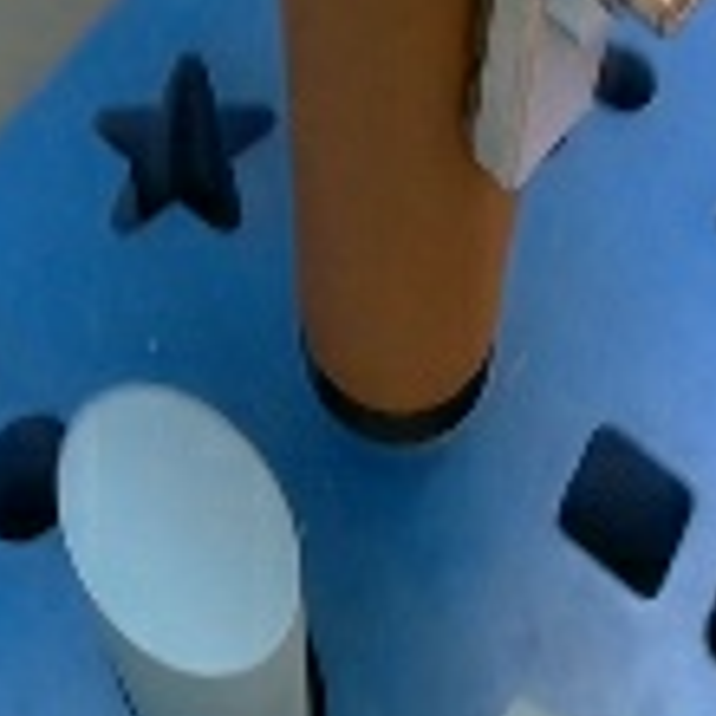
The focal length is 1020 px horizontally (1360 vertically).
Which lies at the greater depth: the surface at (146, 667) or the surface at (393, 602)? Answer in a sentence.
Of the surface at (146, 667) and the surface at (393, 602), the one with the larger depth is the surface at (393, 602).

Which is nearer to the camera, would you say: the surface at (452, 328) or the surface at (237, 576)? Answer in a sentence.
Comparing the surface at (452, 328) with the surface at (237, 576), the nearer to the camera is the surface at (237, 576).

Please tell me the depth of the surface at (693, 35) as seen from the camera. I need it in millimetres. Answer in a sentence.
The camera sees the surface at (693, 35) at a depth of 267 mm.

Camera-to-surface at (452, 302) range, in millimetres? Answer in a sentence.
The surface at (452, 302) lies at roughly 174 mm from the camera.

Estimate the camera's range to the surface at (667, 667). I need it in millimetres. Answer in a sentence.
The z-distance from the camera to the surface at (667, 667) is 202 mm.

